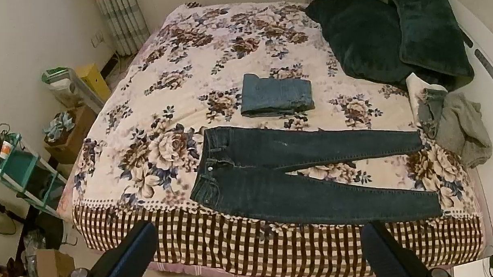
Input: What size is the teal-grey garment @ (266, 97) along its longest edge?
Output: about 29 cm
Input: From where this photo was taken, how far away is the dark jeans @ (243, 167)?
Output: about 84 cm
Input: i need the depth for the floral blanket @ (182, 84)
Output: about 113 cm
